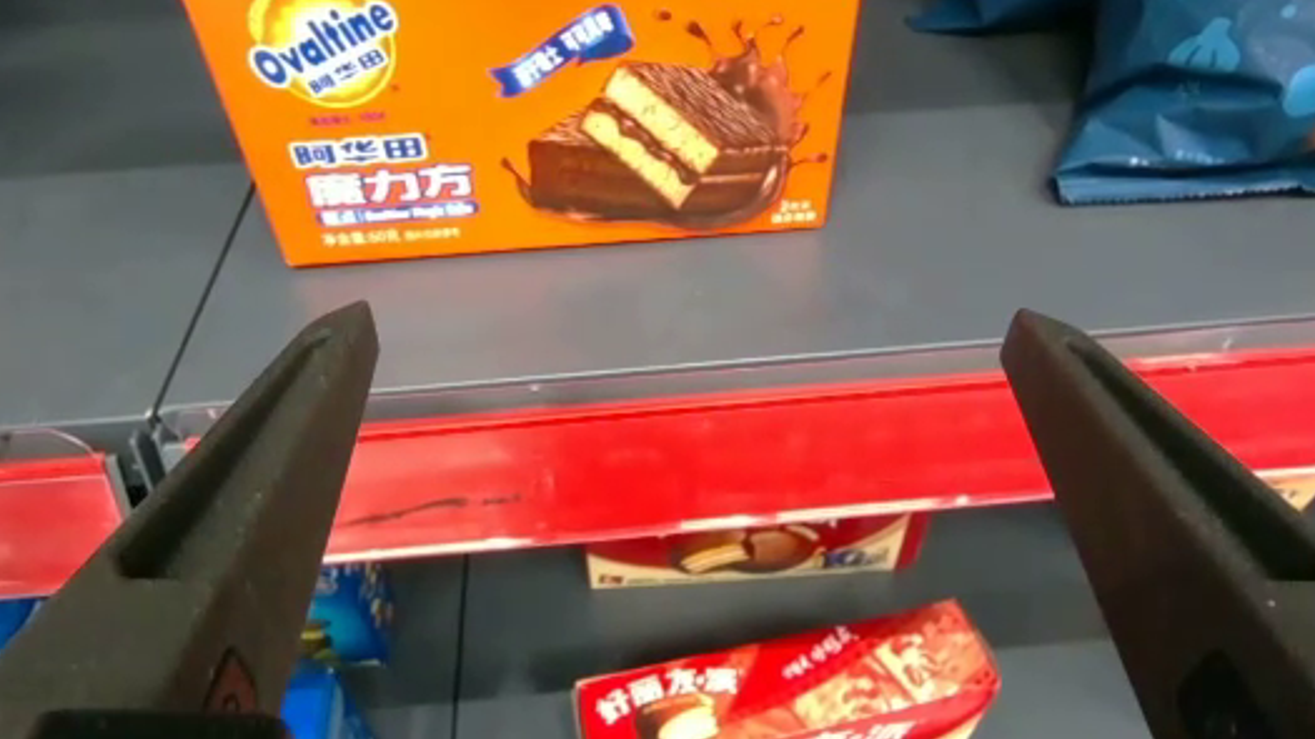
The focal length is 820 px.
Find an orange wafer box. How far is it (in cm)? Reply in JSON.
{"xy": [519, 71], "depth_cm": 22.0}
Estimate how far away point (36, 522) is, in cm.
21.8
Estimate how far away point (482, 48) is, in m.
0.21
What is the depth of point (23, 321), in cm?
24.9
